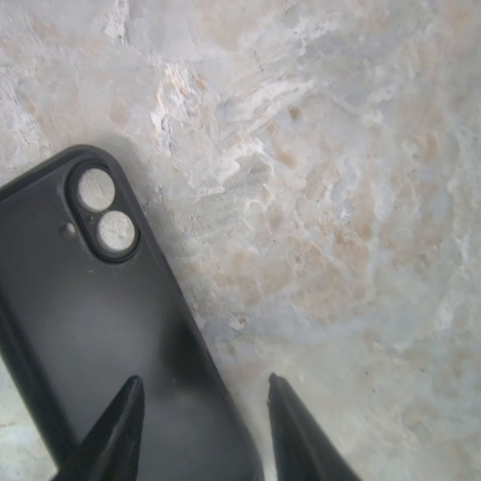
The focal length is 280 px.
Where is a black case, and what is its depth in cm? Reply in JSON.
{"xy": [88, 319], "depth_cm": 11.6}
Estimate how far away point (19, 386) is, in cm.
11.8
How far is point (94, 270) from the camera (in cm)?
11.4
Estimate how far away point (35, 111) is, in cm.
11.4
